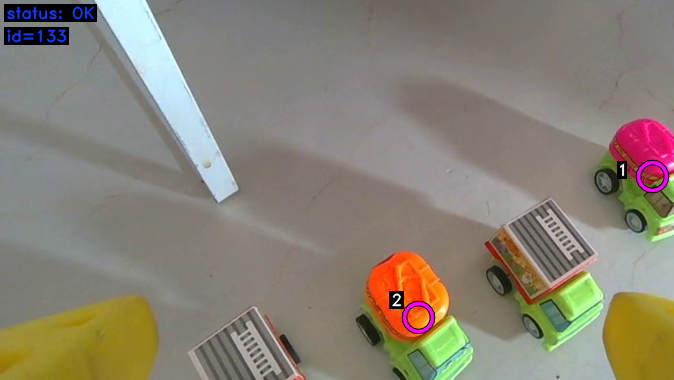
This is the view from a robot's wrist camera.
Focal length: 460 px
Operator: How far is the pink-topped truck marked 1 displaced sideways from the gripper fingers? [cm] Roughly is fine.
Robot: Right by 12 cm.
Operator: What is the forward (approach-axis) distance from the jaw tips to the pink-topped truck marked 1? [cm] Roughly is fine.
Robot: 11 cm.
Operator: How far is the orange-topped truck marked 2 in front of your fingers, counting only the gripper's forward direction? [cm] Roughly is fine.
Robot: 5 cm.
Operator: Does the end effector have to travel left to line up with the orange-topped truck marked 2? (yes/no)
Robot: No.
